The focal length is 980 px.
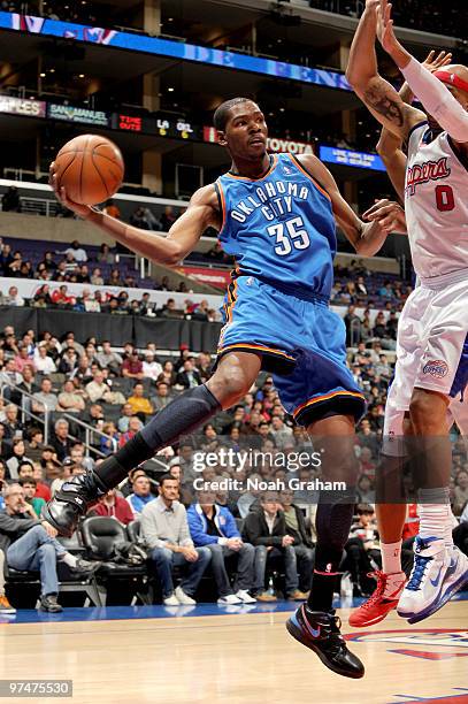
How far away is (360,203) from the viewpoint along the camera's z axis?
34688 millimetres

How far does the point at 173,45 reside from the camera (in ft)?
94.5

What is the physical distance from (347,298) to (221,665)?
20446 mm

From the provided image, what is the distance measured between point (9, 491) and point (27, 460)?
1110 mm

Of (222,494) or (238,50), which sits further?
(238,50)

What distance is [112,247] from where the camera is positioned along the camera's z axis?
25219mm

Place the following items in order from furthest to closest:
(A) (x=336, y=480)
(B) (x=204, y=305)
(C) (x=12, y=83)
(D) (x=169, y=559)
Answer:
(C) (x=12, y=83) > (B) (x=204, y=305) > (D) (x=169, y=559) > (A) (x=336, y=480)

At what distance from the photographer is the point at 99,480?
13.7 ft

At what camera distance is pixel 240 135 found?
4641 millimetres

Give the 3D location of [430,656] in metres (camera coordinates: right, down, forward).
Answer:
(1.18, 1.82, 5.86)

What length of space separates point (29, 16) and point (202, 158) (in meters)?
7.70

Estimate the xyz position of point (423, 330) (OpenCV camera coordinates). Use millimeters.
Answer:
(871, -98, 4496)

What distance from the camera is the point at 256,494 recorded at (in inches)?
442

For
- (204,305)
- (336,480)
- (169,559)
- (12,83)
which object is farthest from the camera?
(12,83)

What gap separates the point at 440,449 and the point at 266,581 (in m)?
6.83

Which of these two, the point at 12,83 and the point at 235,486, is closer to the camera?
the point at 235,486

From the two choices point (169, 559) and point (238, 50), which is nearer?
point (169, 559)

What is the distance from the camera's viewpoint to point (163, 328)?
18.3 m

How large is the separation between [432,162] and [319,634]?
2.17m

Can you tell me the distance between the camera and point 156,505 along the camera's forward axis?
9.99m

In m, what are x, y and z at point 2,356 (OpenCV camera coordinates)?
(-3.41, 0.06, 14.44)

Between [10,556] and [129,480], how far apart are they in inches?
89.7

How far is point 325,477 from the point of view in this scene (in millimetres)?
4336
